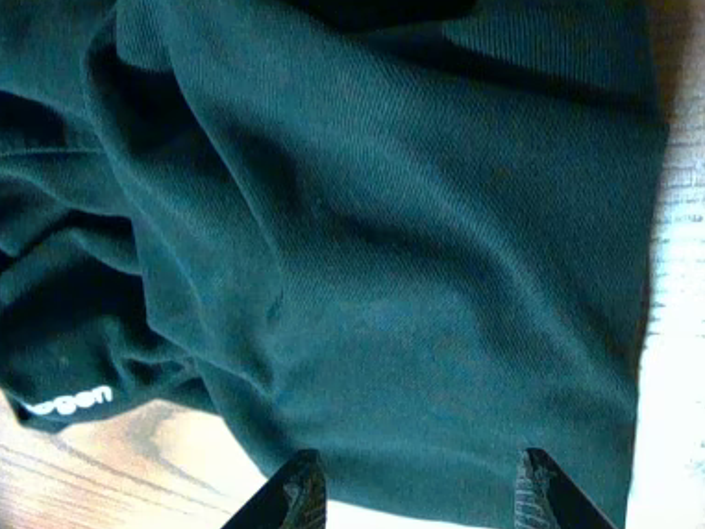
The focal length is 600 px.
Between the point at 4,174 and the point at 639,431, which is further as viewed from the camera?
the point at 4,174

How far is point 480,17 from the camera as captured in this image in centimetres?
13.5

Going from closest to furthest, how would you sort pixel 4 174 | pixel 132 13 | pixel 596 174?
pixel 596 174, pixel 132 13, pixel 4 174

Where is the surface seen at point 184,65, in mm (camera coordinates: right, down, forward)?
(-43, -52, 163)

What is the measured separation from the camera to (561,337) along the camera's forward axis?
158 millimetres

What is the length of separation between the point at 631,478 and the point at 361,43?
0.167 m

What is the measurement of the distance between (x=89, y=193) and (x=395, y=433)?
14.0cm

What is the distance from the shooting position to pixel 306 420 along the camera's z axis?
21.1 centimetres

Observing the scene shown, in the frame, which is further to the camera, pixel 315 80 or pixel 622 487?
pixel 622 487

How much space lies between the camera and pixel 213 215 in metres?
0.177

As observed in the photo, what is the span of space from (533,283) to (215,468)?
22.0 centimetres

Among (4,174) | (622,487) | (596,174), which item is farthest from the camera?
(4,174)

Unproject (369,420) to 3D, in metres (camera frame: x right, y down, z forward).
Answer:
(0.006, 0.051, 0.197)

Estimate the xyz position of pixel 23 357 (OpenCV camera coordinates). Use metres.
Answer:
(-0.132, 0.038, 0.258)

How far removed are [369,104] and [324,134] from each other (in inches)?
0.62

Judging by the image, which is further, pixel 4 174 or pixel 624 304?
pixel 4 174

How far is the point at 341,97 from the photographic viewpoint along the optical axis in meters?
0.146

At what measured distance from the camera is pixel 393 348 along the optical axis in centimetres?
17.7

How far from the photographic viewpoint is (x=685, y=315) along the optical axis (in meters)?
0.165

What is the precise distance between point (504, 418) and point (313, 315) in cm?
6.5

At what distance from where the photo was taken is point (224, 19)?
15.2 centimetres

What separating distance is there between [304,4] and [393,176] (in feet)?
0.165

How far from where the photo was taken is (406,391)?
0.182 meters
